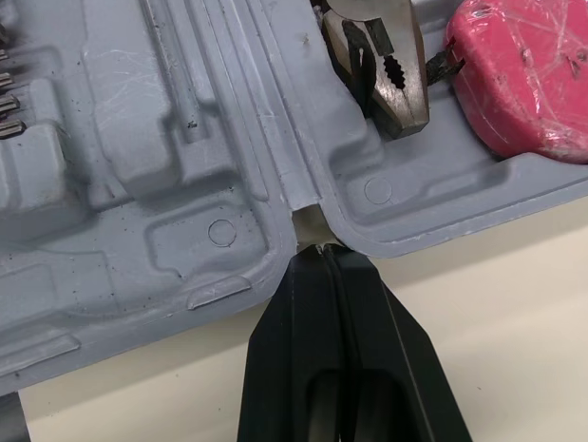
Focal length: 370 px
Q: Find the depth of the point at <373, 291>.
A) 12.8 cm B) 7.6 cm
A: B
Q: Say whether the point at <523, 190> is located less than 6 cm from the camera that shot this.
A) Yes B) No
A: B
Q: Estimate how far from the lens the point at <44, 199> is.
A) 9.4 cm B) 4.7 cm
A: A
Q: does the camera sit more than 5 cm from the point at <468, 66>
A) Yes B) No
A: A
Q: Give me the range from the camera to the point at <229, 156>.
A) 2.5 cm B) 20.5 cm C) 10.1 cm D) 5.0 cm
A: C
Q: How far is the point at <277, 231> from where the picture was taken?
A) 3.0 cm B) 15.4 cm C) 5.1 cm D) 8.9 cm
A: D
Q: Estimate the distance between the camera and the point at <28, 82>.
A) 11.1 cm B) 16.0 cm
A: A
